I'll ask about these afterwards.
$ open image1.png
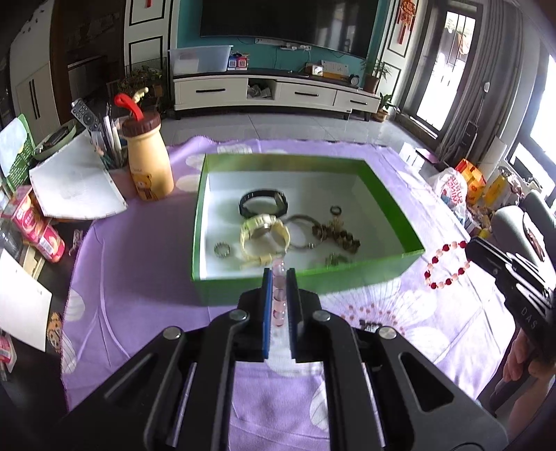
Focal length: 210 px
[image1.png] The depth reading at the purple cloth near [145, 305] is 205 mm.
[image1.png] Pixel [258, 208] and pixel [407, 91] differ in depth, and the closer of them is pixel [258, 208].
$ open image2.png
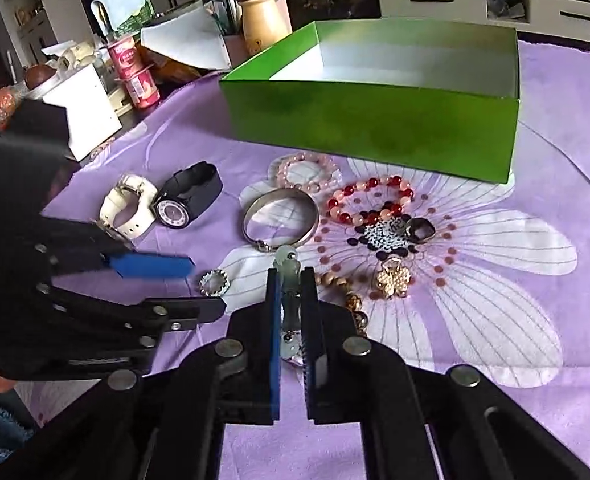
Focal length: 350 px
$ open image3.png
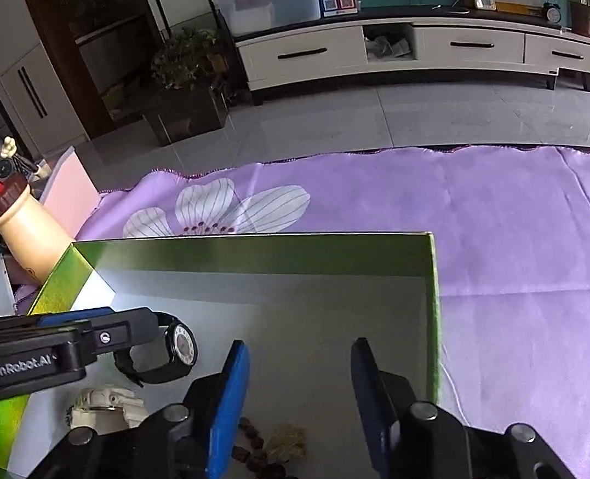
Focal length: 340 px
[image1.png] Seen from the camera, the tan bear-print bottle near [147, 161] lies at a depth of 269 mm.
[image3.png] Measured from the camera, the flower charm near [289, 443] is 163 mm away.
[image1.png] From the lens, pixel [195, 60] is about 1201 mm away.
